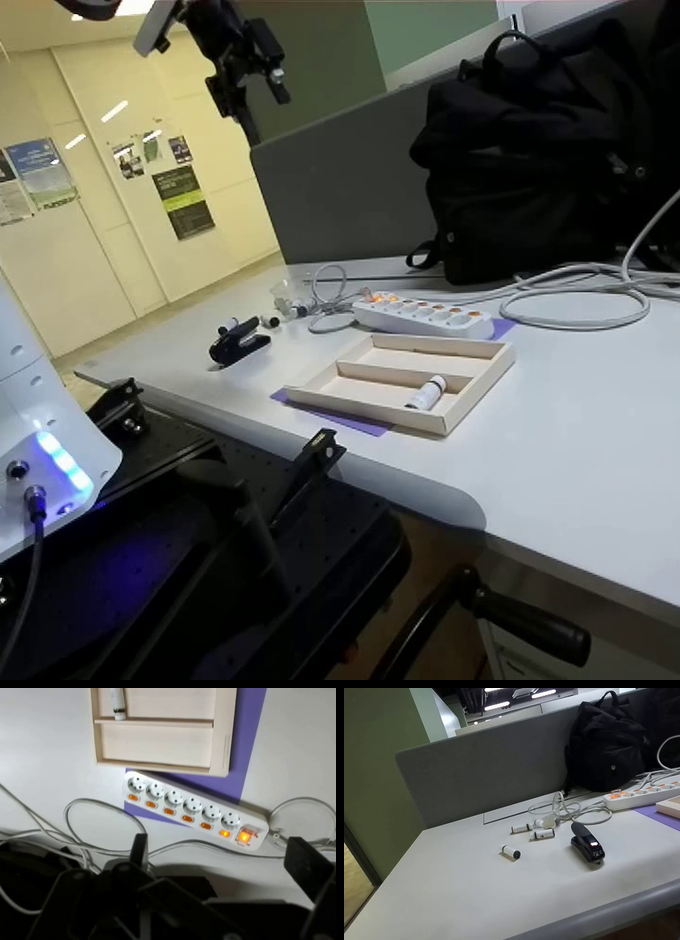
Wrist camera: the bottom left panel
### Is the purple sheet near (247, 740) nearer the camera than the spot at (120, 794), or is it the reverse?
Pretty sure it's the purple sheet near (247, 740).

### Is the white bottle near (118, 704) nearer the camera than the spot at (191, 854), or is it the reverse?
Pretty sure it's the white bottle near (118, 704).

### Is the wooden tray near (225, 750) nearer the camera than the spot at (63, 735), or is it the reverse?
Pretty sure it's the wooden tray near (225, 750).

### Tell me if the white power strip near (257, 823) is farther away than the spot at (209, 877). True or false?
False.

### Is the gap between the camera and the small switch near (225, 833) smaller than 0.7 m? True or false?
True.

